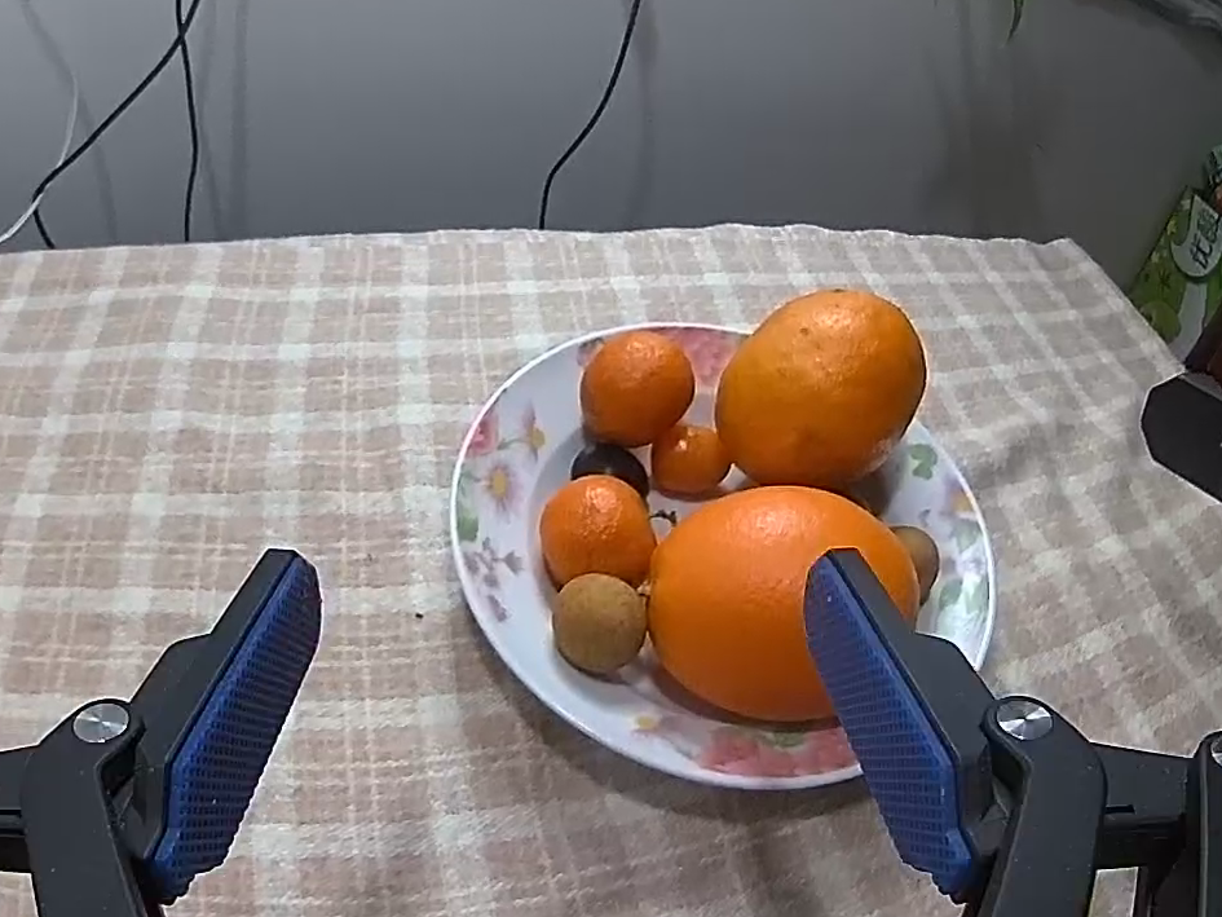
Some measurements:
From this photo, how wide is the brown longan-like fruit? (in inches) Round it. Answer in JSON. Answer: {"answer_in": 1}
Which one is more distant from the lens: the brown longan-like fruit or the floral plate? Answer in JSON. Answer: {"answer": "floral plate"}
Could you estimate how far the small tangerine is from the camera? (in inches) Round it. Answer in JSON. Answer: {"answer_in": 10}
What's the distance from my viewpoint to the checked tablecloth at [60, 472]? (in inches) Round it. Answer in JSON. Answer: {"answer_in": 10}
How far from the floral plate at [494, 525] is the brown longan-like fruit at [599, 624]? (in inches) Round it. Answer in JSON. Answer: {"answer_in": 2}
